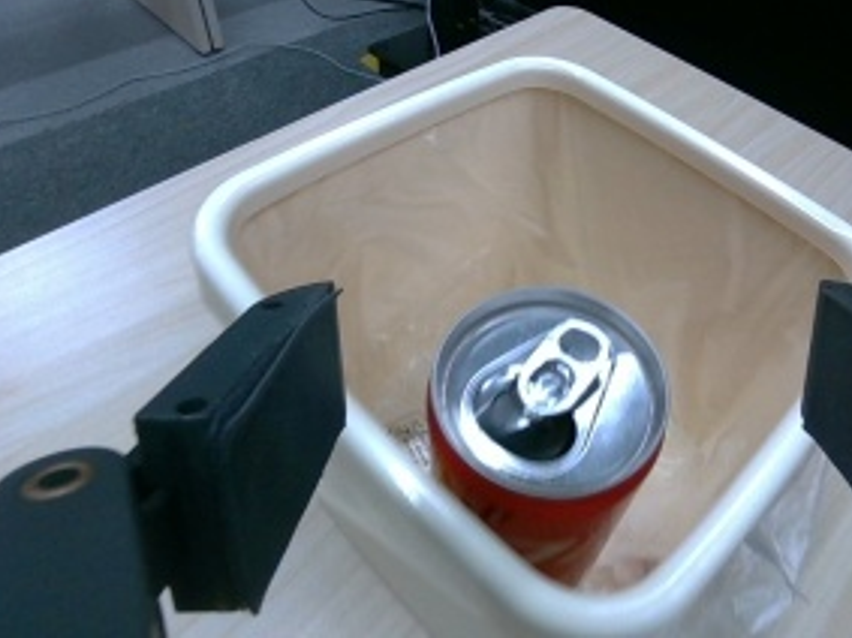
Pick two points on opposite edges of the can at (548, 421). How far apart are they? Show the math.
True span ≈ 5.2 cm
Opposite edges: (439, 355), (642, 479)
Span in pixels = √((642 - 439)² + (479 - 355)²) = 238 px
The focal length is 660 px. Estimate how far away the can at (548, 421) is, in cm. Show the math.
Depth = focal length · true span / span in pixels = 660 · 5.2 / 238 = 14.4 cm
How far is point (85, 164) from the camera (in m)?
1.260
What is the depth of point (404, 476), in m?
0.134
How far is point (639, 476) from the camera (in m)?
0.140
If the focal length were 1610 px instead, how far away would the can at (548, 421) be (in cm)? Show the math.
Depth = focal length · true span / span in pixels = 1610 · 5.2 / 238 = 35.2 cm
